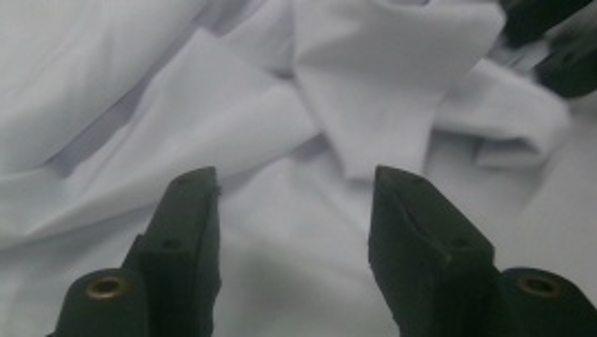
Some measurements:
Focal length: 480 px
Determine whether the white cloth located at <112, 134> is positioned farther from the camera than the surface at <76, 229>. Yep.
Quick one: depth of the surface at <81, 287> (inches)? 2.6
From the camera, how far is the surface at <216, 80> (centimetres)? 18.7
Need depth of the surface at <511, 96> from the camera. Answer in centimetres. 17.7
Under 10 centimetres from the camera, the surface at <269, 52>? Nope.
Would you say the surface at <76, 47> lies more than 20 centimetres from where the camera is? Nope.
